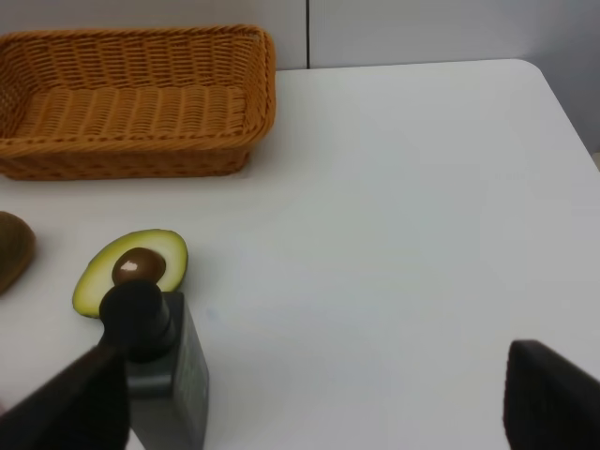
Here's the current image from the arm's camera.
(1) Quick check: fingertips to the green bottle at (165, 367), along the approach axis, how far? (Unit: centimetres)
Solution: 15.4 cm
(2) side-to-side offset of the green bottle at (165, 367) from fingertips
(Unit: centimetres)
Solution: left: 7.5 cm
